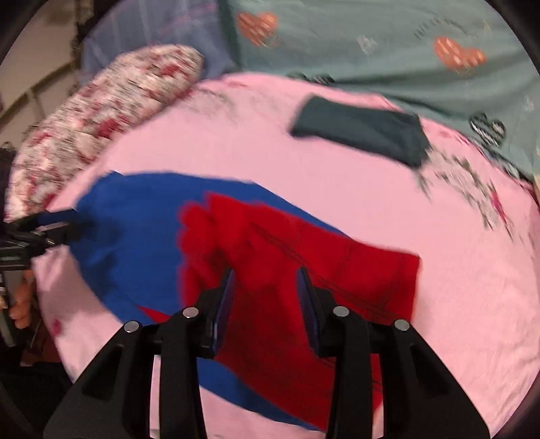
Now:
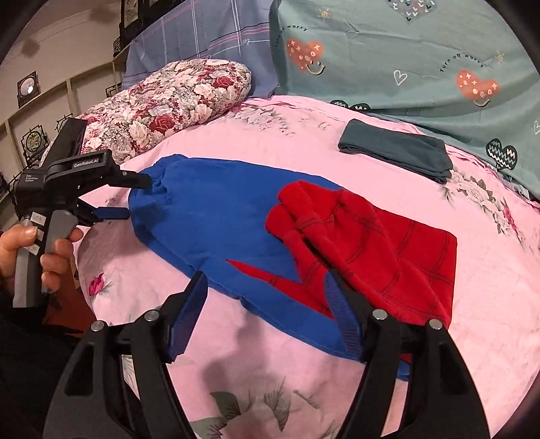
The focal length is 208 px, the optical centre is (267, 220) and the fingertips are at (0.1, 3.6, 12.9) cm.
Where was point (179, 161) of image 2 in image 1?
[111, 183]
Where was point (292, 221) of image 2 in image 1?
[198, 252]
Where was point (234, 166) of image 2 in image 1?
[163, 179]
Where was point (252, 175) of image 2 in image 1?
[178, 188]
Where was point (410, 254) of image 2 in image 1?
[349, 287]
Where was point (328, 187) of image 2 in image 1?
[249, 199]
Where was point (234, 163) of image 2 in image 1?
[163, 176]
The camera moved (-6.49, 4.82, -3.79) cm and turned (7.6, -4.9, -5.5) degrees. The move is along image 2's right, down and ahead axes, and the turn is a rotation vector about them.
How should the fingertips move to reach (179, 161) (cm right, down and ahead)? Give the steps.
Match in image 1: (111, 183)
Lens distortion: too large to triangulate
Depth by eye ≈ 28.3 cm
Right of the camera ≈ -13.1 cm
Down from the camera ≈ -8.7 cm
Offset = (right, down, depth) - fingertips = (-13.1, -8.7, 28.3) - (0.1, 3.6, 12.9) = (-13.2, -12.3, 15.4) cm
Is that point where the fingertips would close? no
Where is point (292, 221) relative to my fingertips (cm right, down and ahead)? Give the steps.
Match in image 1: (198, 252)
Lens distortion: small
Corrected for the turn = (198, 252) rotated by (-7.6, 4.9, 5.5) degrees = (212, 274)
Shift in x = 212 - 292 = -80 px
Pixels from centre = 212 - 267 = -55 px
Depth = (focal length * move right - pixels from centre * move ahead) / shift = (208 * (-6.49) - (-55) * (-3.79)) / (-80) = (-1349.92 - 208.45) / (-80) = -1558.37 / (-80) = 19.5 cm
Right of the camera = (x - centre x) * depth / focal length = (292 - 267) * 19.5 / 208 = 2.3 cm
Down from the camera = (y - centre y) * depth / focal length = (221 - 220) * 19.5 / 208 = 0.1 cm
Offset = (right, down, depth) - fingertips = (2.3, 0.1, 19.5) - (0.1, 3.6, 12.9) = (2.2, -3.5, 6.6) cm
Is that point where the fingertips would close? no
